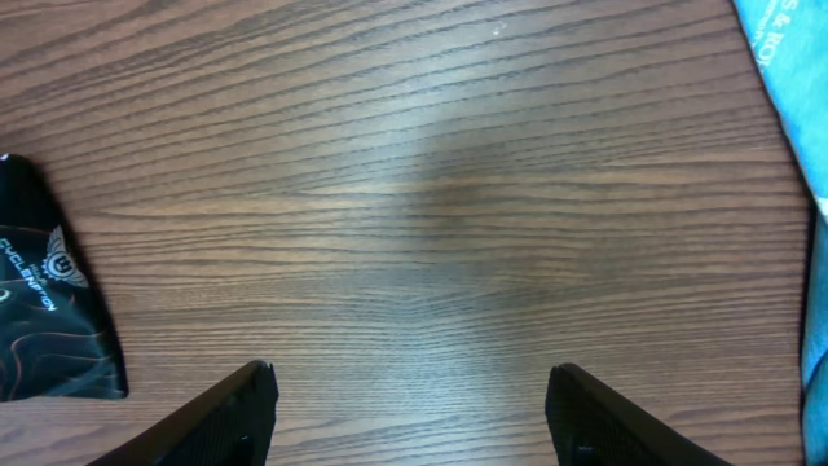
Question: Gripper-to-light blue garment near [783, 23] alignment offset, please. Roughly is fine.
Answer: Right: 19 cm, then up: 8 cm.

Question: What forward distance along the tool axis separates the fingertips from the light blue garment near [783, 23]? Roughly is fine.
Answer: 16 cm.

